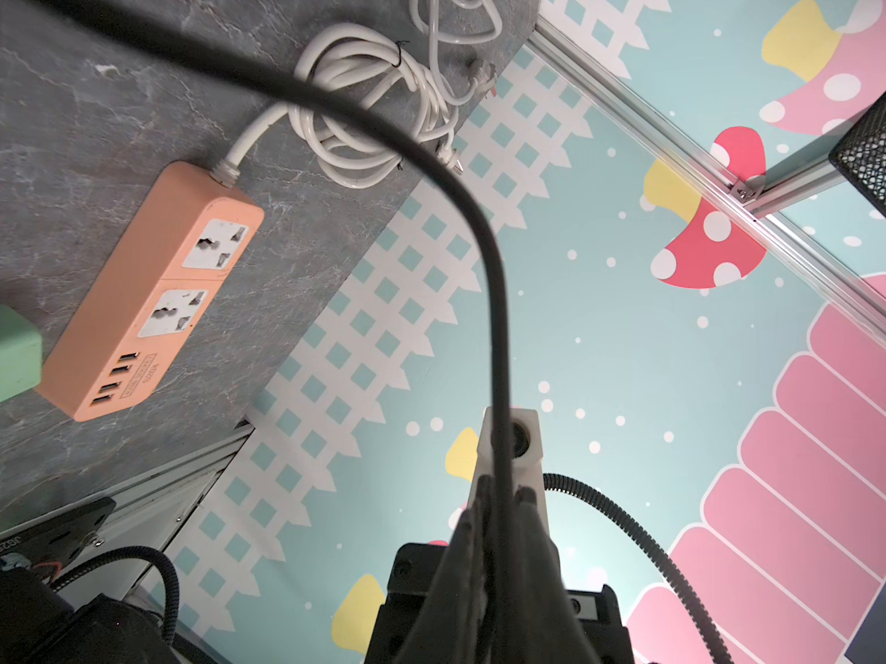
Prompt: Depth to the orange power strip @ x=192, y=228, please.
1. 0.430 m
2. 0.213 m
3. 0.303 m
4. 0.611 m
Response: 2.

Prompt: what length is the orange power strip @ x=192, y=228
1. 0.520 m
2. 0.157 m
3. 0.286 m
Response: 2.

